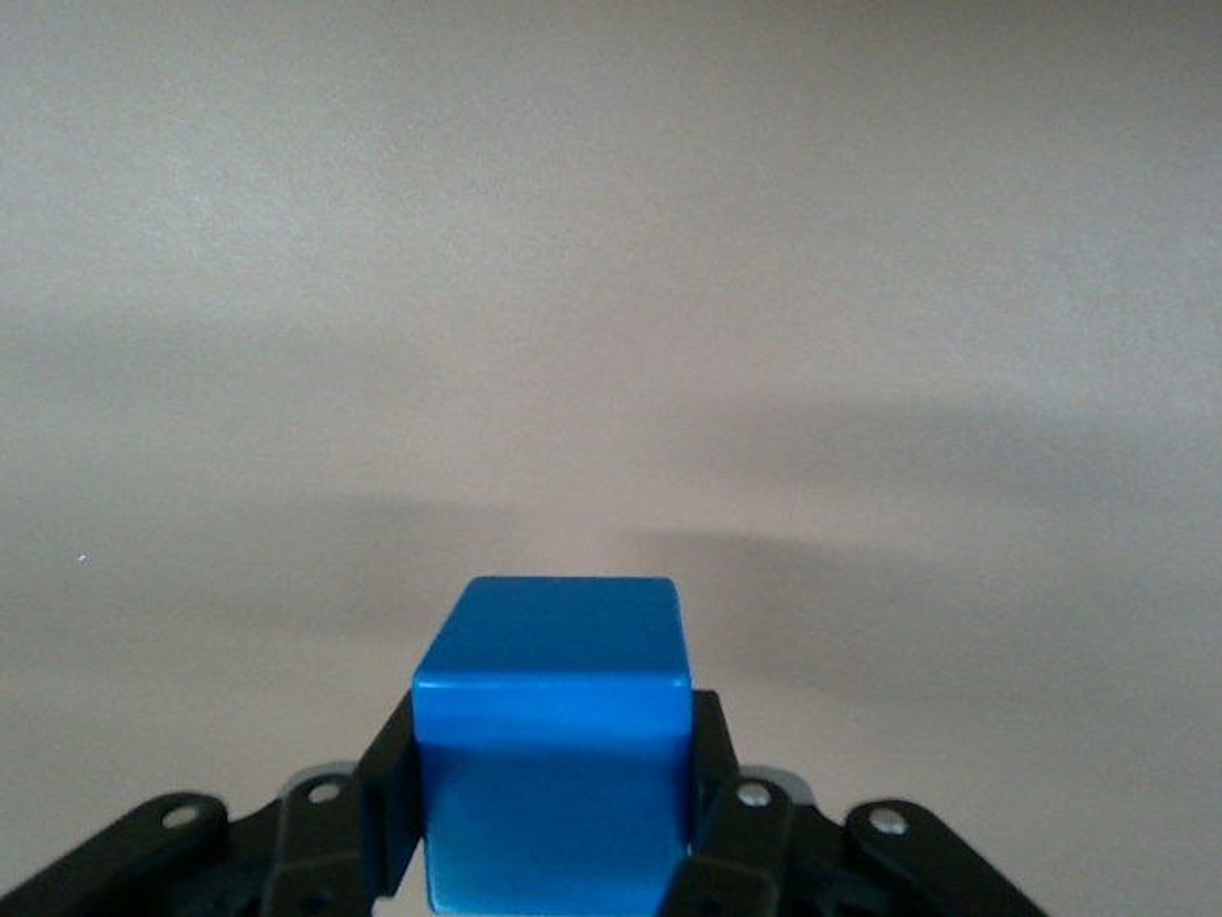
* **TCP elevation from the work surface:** 12 cm
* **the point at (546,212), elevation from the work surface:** 0 cm
